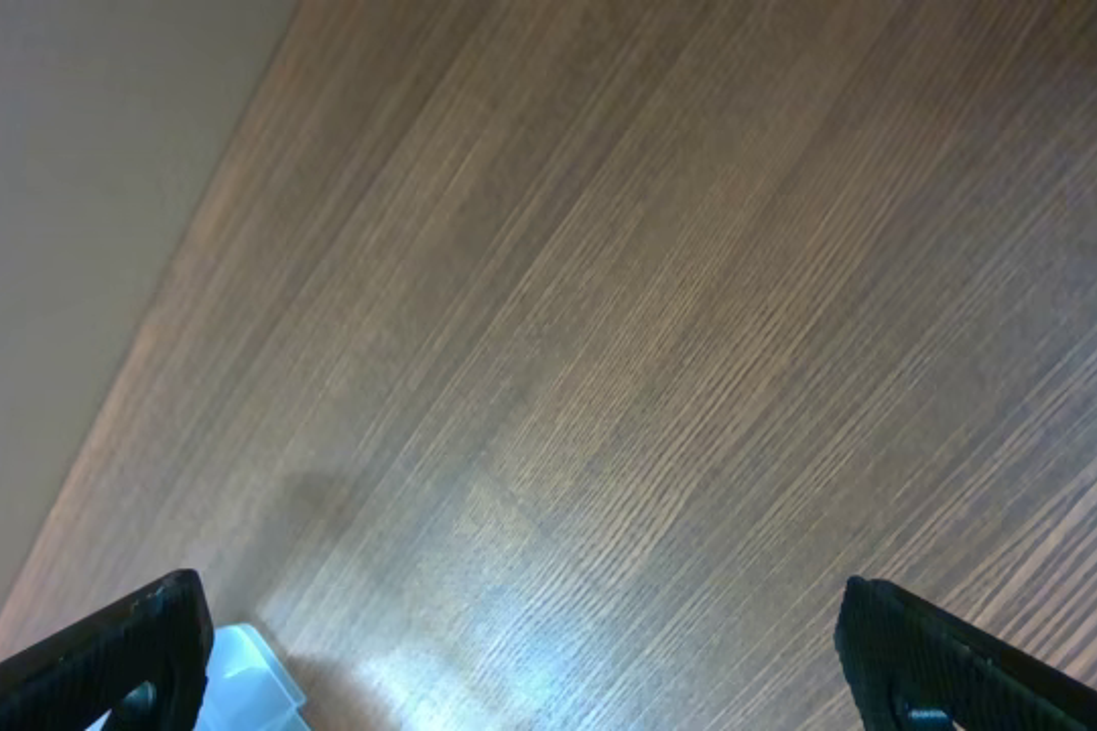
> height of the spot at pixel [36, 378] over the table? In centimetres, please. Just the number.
4.9
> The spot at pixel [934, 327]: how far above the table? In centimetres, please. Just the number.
0.0
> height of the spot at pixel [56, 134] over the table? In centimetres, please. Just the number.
9.6
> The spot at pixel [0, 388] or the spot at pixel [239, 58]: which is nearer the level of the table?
spot at pixel [239, 58]
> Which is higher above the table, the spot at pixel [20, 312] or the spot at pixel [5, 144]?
spot at pixel [5, 144]
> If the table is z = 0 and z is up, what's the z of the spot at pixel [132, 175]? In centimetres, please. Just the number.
4.8
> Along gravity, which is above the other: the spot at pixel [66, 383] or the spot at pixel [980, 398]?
spot at pixel [66, 383]
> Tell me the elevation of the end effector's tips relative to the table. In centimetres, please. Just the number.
23.9
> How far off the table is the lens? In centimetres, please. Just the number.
32.8
